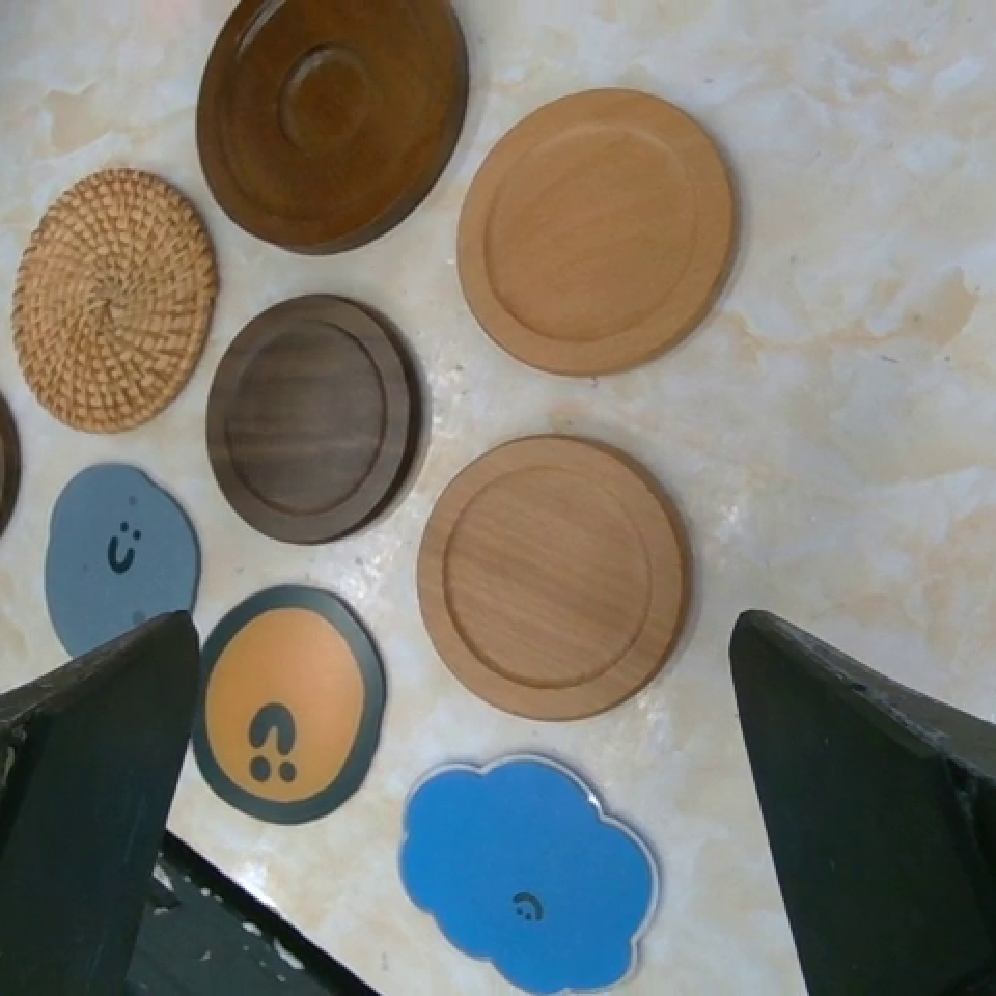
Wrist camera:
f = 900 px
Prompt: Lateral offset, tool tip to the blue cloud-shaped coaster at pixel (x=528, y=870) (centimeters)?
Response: Estimate: 1.7 cm right.

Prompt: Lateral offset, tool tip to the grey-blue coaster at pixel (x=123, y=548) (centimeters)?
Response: Estimate: 14.3 cm left.

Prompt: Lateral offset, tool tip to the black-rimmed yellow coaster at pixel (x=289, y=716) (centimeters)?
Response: Estimate: 6.9 cm left.

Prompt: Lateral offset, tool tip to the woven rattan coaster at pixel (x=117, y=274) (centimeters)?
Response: Estimate: 14.6 cm left.

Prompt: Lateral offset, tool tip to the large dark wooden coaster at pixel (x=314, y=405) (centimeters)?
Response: Estimate: 5.8 cm left.

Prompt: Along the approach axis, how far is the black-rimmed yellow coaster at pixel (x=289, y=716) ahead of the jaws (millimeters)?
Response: Approx. 72 mm.

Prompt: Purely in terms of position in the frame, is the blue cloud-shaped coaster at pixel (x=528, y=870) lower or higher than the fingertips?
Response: The blue cloud-shaped coaster at pixel (x=528, y=870) is lower in the frame.

